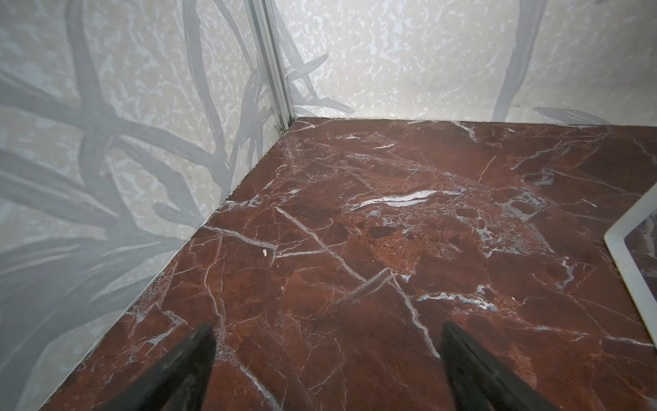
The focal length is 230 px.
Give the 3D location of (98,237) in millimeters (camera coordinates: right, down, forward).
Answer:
(-239, 32, 240)

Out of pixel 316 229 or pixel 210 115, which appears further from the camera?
pixel 210 115

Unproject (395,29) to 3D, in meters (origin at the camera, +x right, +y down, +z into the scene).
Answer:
(0.105, -0.250, 0.353)

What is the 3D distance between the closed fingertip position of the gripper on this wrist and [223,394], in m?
0.119

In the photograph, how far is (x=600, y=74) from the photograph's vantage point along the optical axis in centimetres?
30.8

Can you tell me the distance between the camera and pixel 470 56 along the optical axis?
342 millimetres

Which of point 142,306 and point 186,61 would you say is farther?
point 186,61

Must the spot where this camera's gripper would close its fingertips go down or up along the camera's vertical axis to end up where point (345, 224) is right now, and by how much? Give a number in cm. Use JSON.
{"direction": "up", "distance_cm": 3.1}

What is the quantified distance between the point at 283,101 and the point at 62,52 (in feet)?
0.993

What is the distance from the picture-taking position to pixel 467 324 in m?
0.167

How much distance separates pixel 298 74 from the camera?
0.443m

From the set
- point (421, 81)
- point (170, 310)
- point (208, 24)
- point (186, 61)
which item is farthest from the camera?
point (421, 81)

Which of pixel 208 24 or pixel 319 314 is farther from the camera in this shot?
pixel 208 24

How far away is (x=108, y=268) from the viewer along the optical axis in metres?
0.251

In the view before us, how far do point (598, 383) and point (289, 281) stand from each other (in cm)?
21.2

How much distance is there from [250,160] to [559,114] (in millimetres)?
507

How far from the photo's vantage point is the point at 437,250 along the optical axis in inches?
8.35

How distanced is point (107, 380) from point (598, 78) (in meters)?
0.620

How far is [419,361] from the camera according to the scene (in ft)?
0.513

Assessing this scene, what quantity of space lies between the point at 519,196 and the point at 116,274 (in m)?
0.448

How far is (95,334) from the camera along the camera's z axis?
248 mm

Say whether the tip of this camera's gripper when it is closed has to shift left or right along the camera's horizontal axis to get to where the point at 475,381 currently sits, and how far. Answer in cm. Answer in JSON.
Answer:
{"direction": "right", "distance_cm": 4.8}

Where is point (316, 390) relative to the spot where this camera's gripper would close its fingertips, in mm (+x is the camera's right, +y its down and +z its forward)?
(-7, 65, 59)

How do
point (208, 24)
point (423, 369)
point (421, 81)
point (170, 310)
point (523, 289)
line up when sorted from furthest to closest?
point (421, 81), point (208, 24), point (170, 310), point (523, 289), point (423, 369)

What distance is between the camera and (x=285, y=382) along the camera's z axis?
15.8 cm

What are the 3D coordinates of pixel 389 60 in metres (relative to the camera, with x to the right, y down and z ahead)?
(0.103, -0.223, 0.380)
